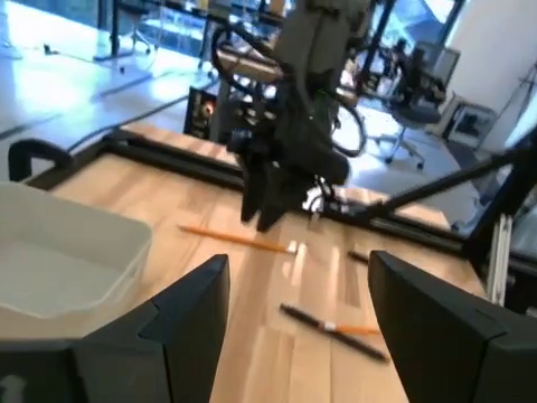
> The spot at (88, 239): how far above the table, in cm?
Its height is 3.3 cm.
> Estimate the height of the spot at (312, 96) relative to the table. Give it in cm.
Its height is 25.2 cm.
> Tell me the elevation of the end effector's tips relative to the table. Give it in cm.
I'd estimate 26.9 cm.
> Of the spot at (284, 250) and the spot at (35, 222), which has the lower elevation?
The spot at (284, 250) is lower.
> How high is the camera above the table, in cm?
It's 33.9 cm up.
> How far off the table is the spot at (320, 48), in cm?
Its height is 30.0 cm.
